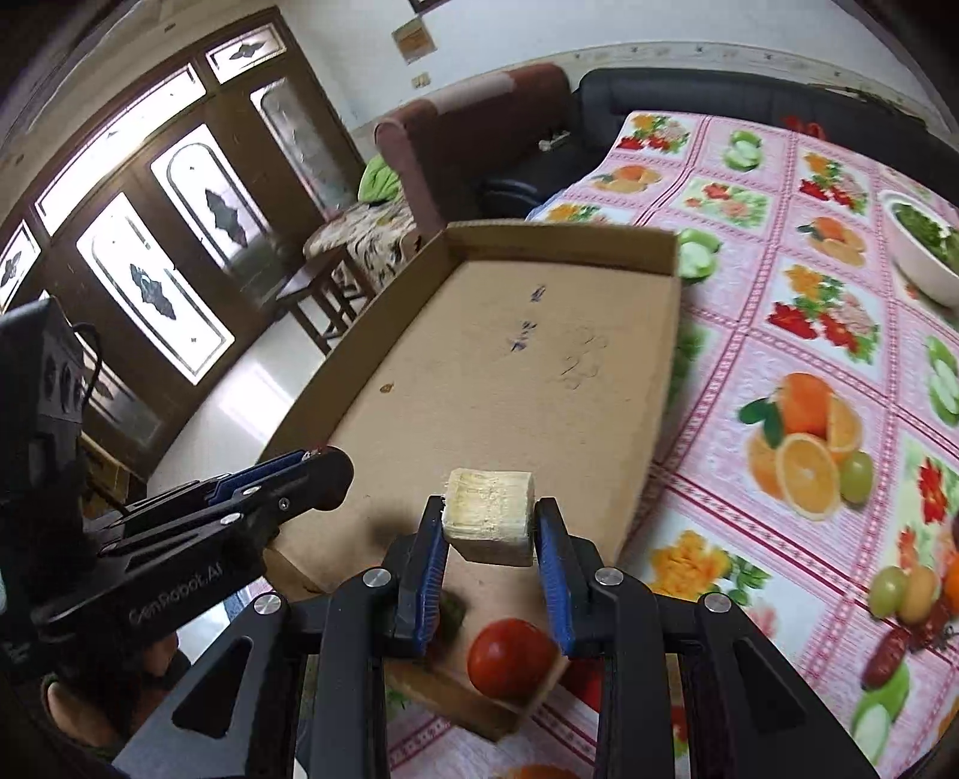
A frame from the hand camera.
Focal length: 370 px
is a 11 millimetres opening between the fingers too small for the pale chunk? Yes.
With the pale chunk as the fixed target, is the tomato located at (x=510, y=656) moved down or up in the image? up
